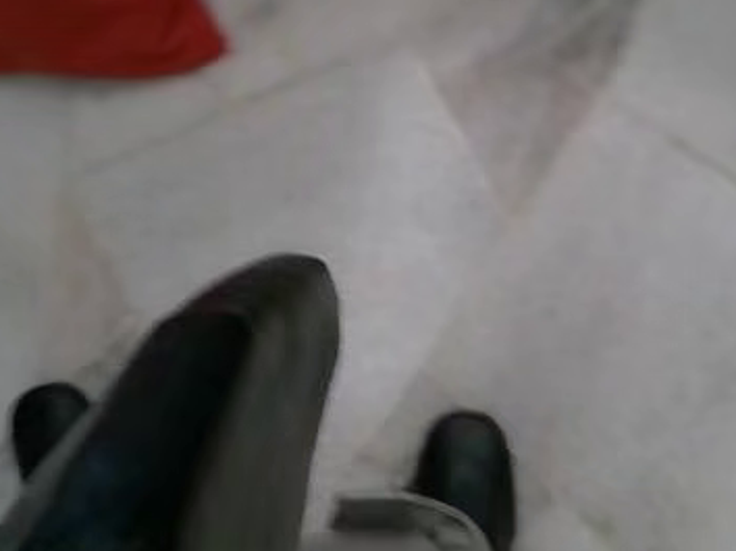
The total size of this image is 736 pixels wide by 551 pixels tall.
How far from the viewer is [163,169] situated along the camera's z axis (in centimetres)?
68.2

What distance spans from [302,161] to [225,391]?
0.60m

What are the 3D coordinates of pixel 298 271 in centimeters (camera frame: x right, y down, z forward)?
(-0.7, 0.0, 9.4)

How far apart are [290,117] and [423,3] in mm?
139

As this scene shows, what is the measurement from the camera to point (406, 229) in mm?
644

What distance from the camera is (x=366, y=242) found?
2.133 feet

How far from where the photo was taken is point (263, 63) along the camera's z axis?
669 mm

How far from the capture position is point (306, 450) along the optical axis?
0.09 metres

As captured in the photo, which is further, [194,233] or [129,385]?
[194,233]

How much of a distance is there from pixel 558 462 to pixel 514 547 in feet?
0.23

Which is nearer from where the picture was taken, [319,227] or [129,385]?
[129,385]

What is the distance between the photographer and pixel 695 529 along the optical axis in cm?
59.8

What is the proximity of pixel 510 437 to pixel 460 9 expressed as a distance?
335 millimetres

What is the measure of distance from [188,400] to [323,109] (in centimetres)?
60.8

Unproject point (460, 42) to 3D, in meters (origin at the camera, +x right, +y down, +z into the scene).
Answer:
(0.073, -0.182, 0.638)

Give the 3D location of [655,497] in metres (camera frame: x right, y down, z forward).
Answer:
(0.215, 0.167, 0.604)

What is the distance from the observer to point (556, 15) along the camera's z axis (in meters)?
0.62

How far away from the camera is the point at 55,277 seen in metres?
0.70

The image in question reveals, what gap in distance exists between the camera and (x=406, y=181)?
0.65m

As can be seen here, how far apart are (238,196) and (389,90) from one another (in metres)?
0.15

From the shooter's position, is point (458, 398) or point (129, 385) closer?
point (129, 385)
